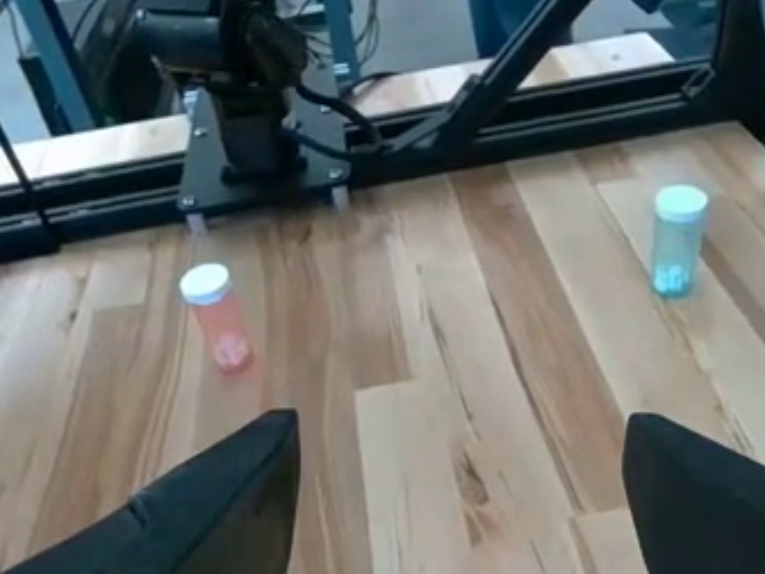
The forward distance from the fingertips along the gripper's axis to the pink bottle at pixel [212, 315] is 27.5 cm.
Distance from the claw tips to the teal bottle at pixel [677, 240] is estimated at 32.4 cm.
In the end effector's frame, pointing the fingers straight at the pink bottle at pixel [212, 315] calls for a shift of 11.6 cm left and 7.6 cm down.
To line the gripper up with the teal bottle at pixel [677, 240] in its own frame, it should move 13.3 cm right and 3.9 cm down.
